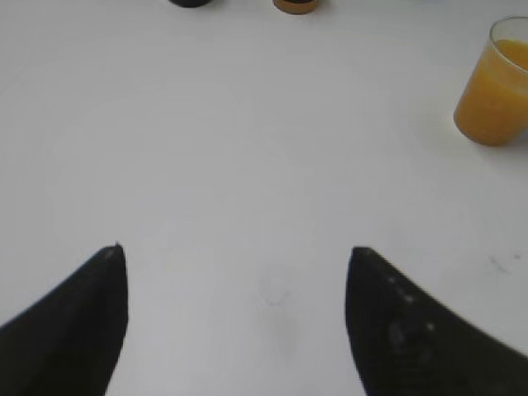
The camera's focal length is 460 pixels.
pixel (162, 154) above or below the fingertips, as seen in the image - Above.
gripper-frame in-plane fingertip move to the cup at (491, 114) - Right: 21.5 cm, down: 2.9 cm.
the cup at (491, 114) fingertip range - 35.3 cm.
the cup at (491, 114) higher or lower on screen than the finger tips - Higher.
